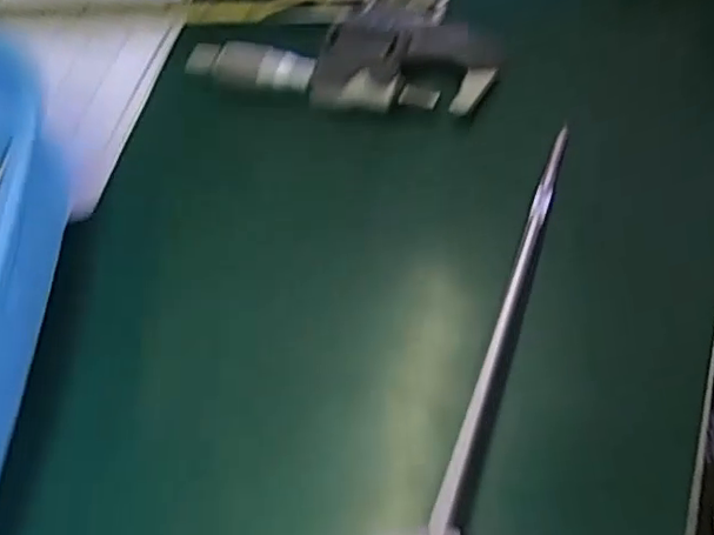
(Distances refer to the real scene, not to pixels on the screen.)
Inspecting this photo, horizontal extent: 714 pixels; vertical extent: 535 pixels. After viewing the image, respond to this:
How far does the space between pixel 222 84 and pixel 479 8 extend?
14.7 cm

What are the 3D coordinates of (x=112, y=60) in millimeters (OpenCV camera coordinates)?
(-140, -118, 423)

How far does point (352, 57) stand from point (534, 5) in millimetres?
109

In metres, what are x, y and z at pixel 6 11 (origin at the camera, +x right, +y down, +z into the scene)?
(-0.204, -0.149, 0.433)

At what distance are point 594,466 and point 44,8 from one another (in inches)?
16.74

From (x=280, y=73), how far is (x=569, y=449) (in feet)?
0.92

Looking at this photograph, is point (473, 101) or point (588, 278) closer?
point (473, 101)

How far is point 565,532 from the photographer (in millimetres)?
433

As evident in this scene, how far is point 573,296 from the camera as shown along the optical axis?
440 mm

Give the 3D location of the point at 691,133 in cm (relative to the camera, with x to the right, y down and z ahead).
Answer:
(19.1, -7.7, 41.1)

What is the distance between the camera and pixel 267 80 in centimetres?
39.0

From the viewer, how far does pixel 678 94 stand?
1.340 ft

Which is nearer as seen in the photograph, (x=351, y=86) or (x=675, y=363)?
(x=351, y=86)

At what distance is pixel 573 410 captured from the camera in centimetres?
44.4

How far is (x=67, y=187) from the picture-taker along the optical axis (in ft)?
1.33

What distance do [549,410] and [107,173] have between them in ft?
0.97

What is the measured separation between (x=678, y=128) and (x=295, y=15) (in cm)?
22.6

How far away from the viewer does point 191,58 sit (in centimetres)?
40.3

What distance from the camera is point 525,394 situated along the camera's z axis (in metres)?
0.44

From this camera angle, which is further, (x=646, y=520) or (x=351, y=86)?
(x=646, y=520)

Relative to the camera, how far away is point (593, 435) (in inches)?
17.43
